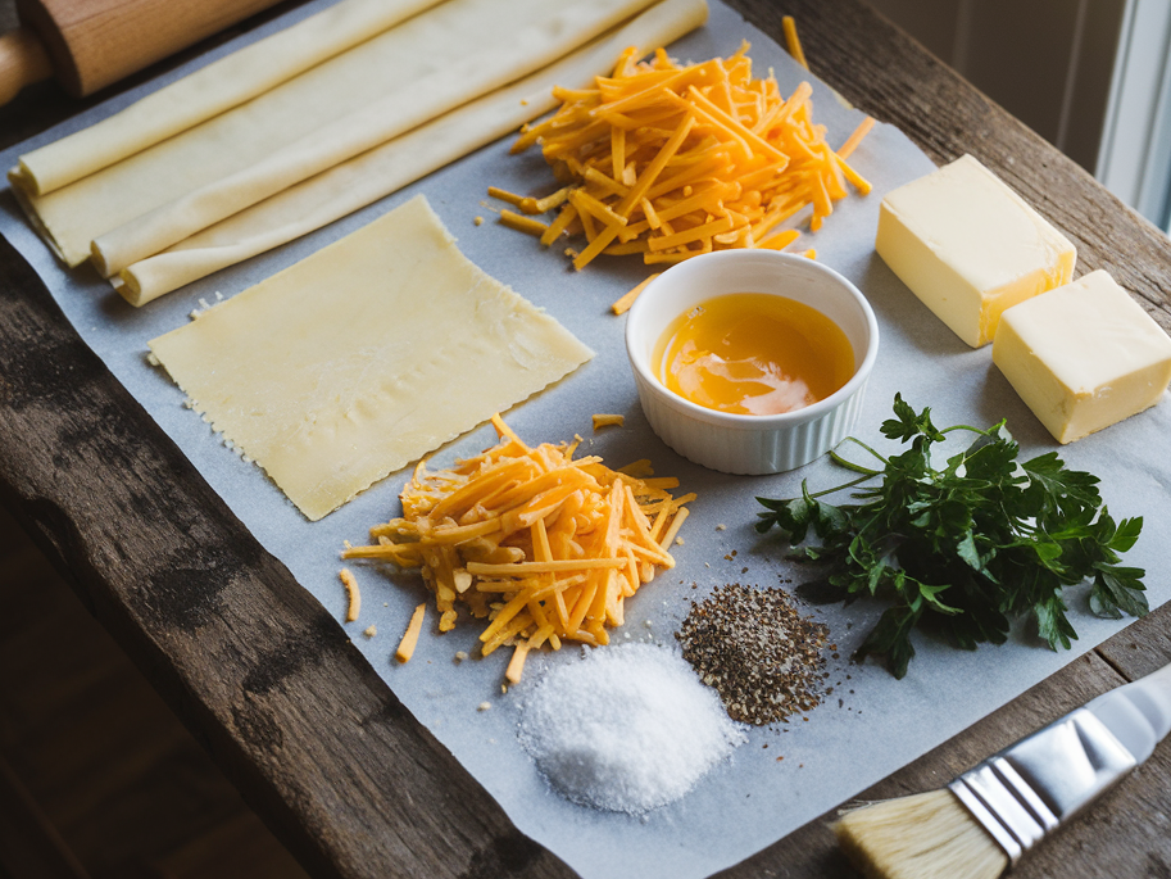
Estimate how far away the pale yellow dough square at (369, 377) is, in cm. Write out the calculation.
Edges: (150, 341), (590, 357)
Actual size ≈ 17.4 cm
Apparent size = sqrt((590 - 150)^2 + (357 - 341)^2) = 440 px
Focal length ≈ 2310 px
Distance = focal length * actual size / apparent size = 2310 * 17.4 / 440 = 91.3 cm
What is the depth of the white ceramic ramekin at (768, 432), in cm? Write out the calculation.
Edges: (625, 341), (879, 341)
Actual size ≈ 9.6 cm
Apparent size = 879 - 625 = 254 px
Distance = focal length * actual size / apparent size = 2310 * 9.6 / 254 = 87.3 cm
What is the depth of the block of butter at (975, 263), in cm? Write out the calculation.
Edges: (905, 184), (1023, 301)
Actual size ≈ 6.5 cm
Apparent size = sqrt((1023 - 905)^2 + (301 - 184)^2) = 166 px
Distance = focal length * actual size / apparent size = 2310 * 6.5 / 166 = 90.5 cm
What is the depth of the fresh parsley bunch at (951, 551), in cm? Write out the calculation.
Edges: (756, 524), (1141, 524)
Actual size ≈ 13.6 cm
Apparent size = 1141 - 756 = 385 px
Distance = focal length * actual size / apparent size = 2310 * 13.6 / 385 = 81.6 cm
